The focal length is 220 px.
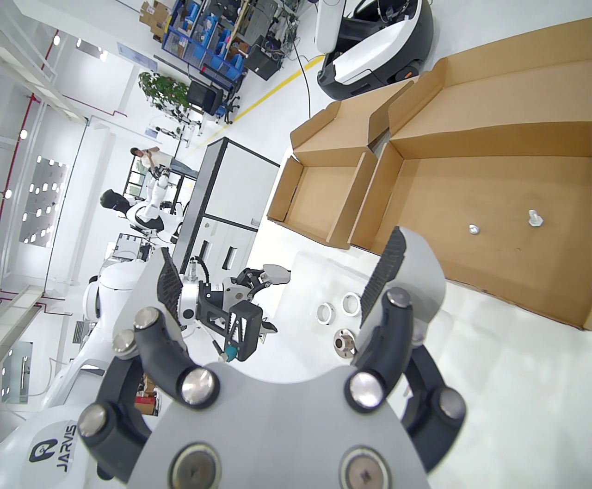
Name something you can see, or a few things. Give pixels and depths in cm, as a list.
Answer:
- cardboard box (509, 195): 29.2 cm

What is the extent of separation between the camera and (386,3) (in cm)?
118.1

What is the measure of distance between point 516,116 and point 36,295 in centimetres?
765.0

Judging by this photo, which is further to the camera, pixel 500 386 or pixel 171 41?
pixel 171 41

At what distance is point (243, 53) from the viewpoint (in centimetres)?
343.0

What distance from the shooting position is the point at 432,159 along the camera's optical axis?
1.308ft

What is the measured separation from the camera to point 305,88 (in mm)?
2345

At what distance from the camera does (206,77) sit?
418.1cm

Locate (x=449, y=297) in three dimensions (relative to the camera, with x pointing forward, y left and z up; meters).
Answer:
(0.330, -0.256, -0.092)

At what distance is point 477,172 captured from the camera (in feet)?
1.092

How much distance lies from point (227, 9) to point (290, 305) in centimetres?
411.0

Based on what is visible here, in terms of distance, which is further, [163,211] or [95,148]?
[95,148]

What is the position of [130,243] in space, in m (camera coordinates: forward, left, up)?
(5.511, 3.851, -0.135)

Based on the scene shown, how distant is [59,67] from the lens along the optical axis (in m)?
4.120

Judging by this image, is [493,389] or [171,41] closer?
[493,389]

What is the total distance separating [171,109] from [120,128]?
1.414m

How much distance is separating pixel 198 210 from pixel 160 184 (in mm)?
1077

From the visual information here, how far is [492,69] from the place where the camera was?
369 mm
